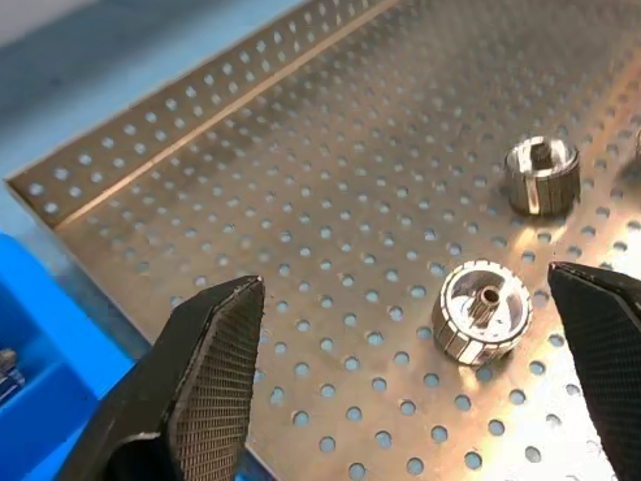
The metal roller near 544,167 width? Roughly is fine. 33 mm
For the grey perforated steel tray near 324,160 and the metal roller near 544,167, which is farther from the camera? The grey perforated steel tray
